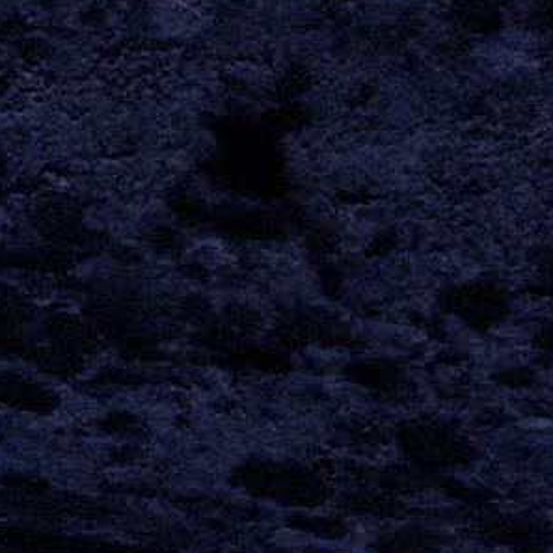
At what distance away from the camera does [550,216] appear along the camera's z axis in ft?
5.06

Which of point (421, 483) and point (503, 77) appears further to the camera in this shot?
point (421, 483)

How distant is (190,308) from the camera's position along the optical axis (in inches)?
68.7

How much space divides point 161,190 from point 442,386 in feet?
3.22

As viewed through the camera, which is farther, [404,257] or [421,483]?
[421,483]

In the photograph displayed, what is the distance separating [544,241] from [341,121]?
623 millimetres

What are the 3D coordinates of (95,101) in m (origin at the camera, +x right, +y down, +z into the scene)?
(-0.48, -0.46, 1.60)

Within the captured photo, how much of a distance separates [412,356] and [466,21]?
2.94ft

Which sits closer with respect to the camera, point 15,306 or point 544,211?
point 544,211

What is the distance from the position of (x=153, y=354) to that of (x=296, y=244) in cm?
56

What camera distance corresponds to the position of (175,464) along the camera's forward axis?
1.94m

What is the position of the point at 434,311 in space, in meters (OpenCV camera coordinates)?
(0.45, 0.10, 1.66)

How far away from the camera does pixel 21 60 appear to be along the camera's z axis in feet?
5.23

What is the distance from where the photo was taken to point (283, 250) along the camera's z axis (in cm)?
165

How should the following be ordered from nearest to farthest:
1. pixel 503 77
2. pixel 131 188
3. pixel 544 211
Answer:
pixel 503 77 → pixel 544 211 → pixel 131 188

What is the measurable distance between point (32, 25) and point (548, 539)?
2132mm

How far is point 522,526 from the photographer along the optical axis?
187cm

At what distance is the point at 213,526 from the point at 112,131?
1.31 metres

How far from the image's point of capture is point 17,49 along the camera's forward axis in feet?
5.21

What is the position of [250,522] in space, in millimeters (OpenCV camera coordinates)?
(-84, 818, 1981)

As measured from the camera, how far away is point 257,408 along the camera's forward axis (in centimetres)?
183

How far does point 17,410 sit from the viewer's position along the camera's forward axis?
6.35ft

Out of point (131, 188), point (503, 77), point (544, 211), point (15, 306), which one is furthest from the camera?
point (15, 306)
